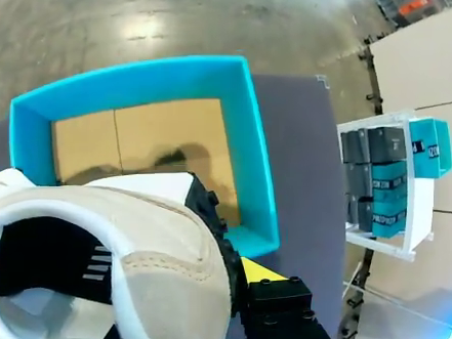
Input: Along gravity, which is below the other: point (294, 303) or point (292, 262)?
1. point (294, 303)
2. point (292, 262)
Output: 2
